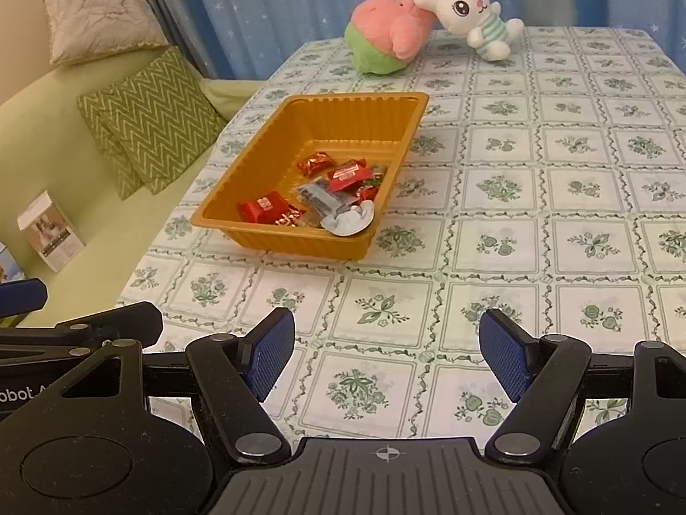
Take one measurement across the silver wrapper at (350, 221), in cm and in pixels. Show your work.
Physical span ≈ 4.3 cm
Edges: (329, 231), (373, 212)
Span in the image = √((373 − 329)² + (231 − 212)²) = 48 px
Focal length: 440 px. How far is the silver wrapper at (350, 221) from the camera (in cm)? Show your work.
Depth = focal length × physical span / span in the image = 440 × 4.3 / 48 = 39.4 cm
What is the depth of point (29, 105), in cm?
101.5
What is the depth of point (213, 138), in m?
1.403
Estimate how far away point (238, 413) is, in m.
0.064
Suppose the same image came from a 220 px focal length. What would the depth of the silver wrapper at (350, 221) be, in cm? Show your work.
Depth = focal length × physical span / span in the image = 220 × 4.3 / 48 = 19.7 cm
